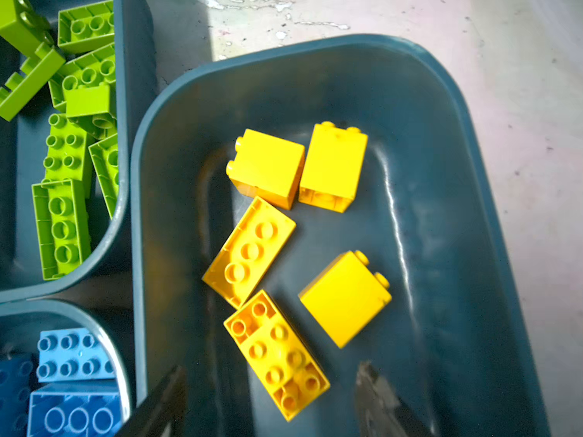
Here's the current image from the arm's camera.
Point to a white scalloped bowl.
not found

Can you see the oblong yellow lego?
yes

